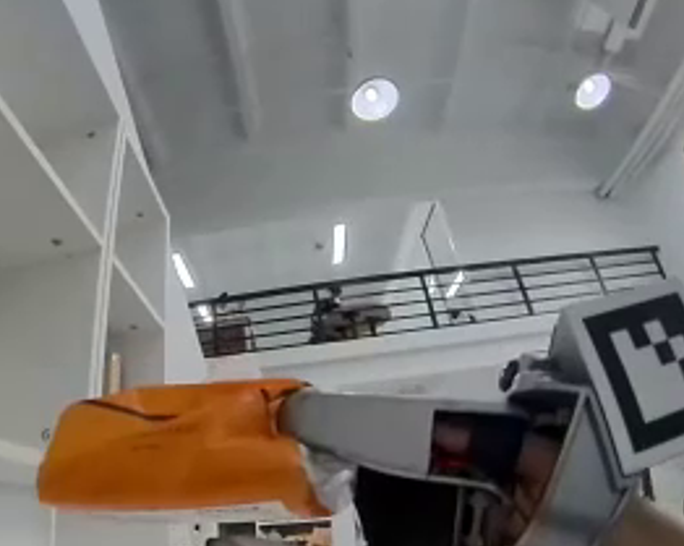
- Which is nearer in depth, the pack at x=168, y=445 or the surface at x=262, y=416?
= pack at x=168, y=445
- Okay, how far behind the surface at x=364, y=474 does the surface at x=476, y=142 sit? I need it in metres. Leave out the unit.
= 5.39
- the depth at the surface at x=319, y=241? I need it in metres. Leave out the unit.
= 5.67
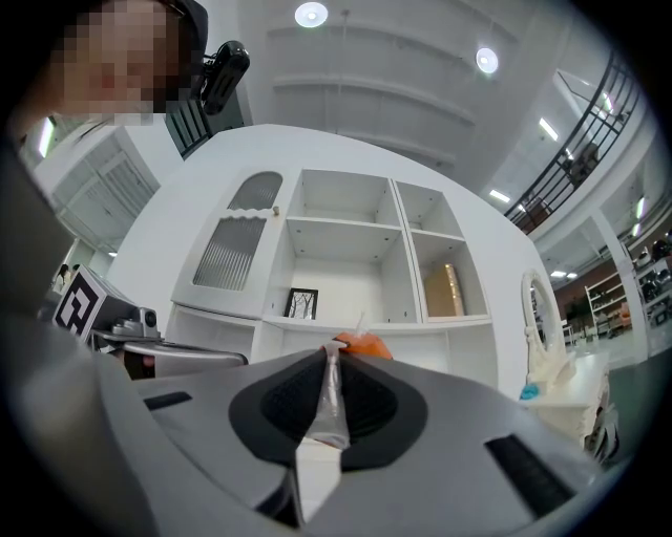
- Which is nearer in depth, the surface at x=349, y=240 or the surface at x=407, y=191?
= surface at x=349, y=240
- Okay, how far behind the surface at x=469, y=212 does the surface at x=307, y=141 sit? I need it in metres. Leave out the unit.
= 0.29
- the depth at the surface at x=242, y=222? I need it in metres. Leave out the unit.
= 0.46
